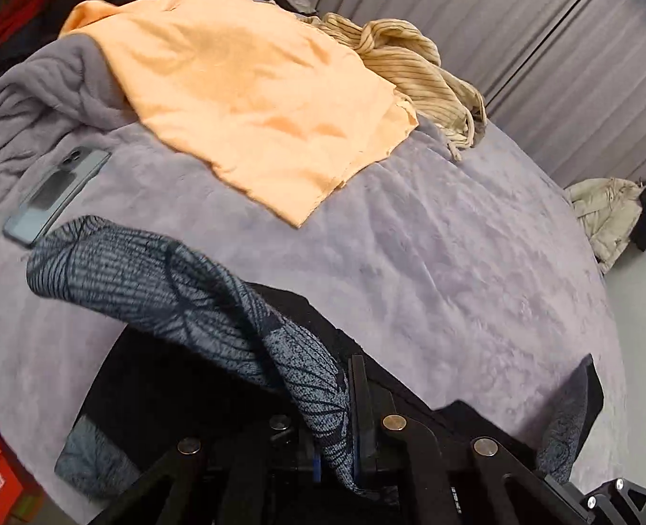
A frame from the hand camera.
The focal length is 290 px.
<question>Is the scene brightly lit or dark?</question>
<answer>Fairly bright, with soft, even light</answer>
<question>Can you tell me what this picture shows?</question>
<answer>A black gripper is at a dark patterned cloth on a grey-lilac bed cover, with an orange cloth, a striped beige cloth and a phone lying nearby.</answer>
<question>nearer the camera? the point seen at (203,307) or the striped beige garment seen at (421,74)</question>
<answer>The point seen at (203,307).</answer>
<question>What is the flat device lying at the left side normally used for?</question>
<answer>It looks like a smartphone, which is normally used for calls, messages and apps.</answer>
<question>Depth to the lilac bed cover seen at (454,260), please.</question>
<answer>~38.0 centimetres.</answer>
